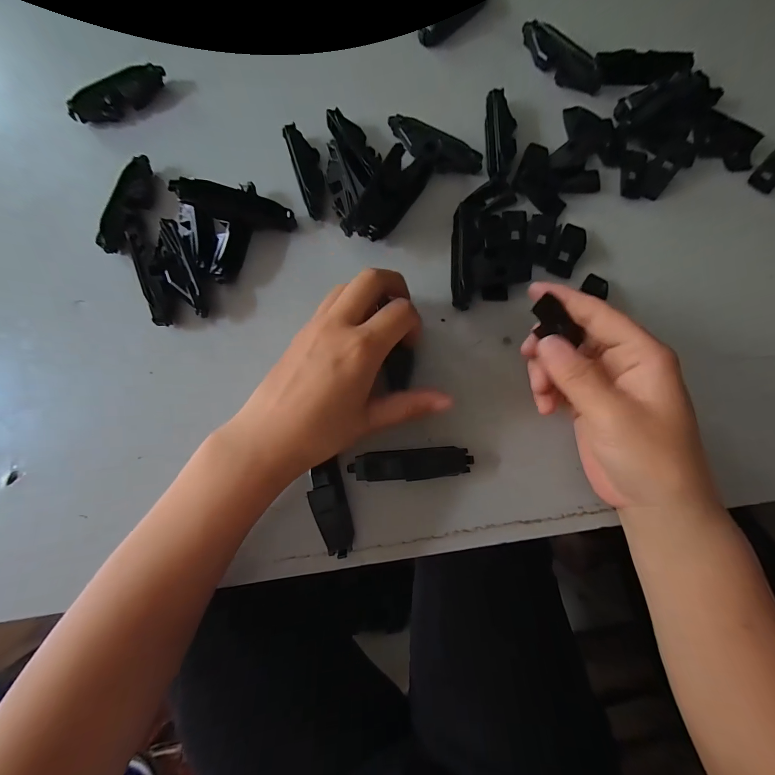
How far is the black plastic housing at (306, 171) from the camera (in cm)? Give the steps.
Opposite edges: (291, 123), (321, 219)
True size ≈ 7.8 cm
Apparent size = √((321 - 291)² + (219 - 123)²) = 101 px
Focal length ≈ 340 px
Distance = focal length · true size / apparent size = 340 · 7.8 / 101 = 26.3 cm
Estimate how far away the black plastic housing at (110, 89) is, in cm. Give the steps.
Opposite edges: (71, 117), (166, 74)
True size ≈ 8.4 cm
Apparent size = √((166 - 71)² + (117 - 74)²) = 104 px
Distance = focal length · true size / apparent size = 340 · 8.4 / 104 = 27.5 cm
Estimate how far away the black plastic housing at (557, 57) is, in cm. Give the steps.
Opposite edges: (522, 28), (600, 87)
True size ≈ 7.9 cm
Apparent size = √((600 - 522)² + (87 - 28)²) = 98 px
Distance = focal length · true size / apparent size = 340 · 7.9 / 98 = 27.4 cm
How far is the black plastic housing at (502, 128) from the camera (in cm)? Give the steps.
Opposite edges: (500, 88), (500, 178)
True size ≈ 7.0 cm
Apparent size = 178 - 88 = 90 px
Distance = focal length · true size / apparent size = 340 · 7.0 / 90 = 26.4 cm
